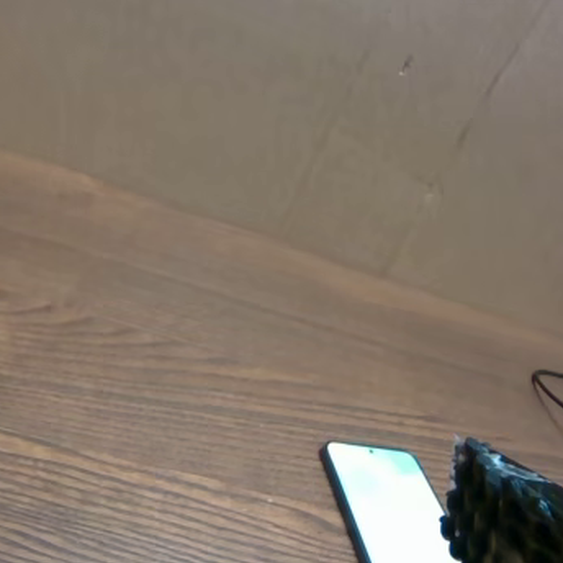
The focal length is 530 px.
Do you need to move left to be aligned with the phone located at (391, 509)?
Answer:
no
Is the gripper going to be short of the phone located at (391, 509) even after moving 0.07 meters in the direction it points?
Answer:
yes
